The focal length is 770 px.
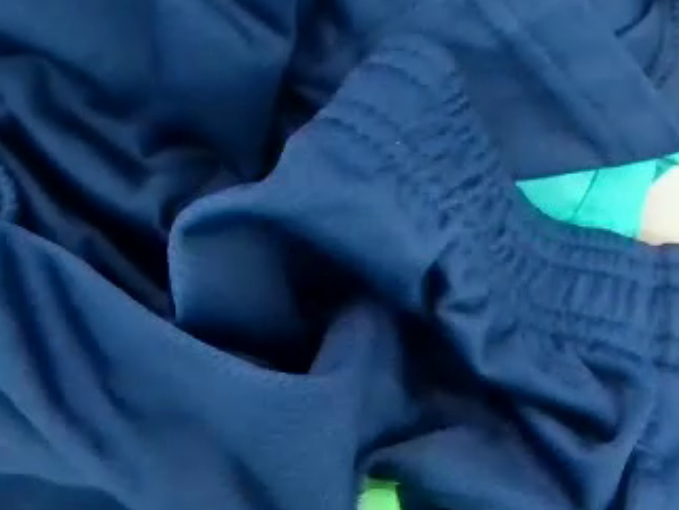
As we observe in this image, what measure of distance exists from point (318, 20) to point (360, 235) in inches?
2.13

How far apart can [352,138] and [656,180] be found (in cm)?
12.8

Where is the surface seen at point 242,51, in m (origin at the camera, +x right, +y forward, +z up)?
(-0.020, 0.157, 0.043)

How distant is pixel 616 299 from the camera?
160mm

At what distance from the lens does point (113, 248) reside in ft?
0.551

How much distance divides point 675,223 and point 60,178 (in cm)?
18.0

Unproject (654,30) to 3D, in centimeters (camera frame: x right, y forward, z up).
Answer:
(7.5, 16.9, 5.5)

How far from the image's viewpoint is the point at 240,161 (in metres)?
0.167

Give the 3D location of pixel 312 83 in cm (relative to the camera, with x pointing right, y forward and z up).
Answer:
(-0.6, 16.7, 3.8)

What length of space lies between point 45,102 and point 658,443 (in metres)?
0.157

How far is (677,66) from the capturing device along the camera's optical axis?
6.68 inches

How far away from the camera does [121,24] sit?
159 mm

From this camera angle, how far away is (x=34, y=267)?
144mm

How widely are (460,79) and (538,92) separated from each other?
0.019m

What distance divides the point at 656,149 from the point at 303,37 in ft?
0.279

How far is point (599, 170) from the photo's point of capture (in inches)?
6.83

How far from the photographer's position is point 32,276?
0.470 ft

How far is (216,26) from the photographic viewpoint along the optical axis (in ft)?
0.508
